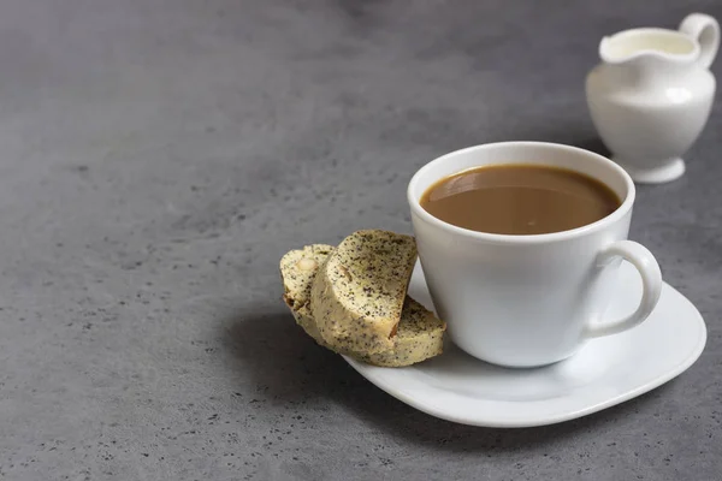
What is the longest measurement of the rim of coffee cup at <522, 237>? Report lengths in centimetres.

8.7 centimetres

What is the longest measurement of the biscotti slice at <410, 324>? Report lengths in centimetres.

7.0 centimetres

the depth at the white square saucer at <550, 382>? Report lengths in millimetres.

531 millimetres

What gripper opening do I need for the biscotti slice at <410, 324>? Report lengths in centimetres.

3.4 centimetres

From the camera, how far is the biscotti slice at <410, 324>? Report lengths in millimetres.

547 millimetres

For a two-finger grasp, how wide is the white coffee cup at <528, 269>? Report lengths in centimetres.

8.5 centimetres

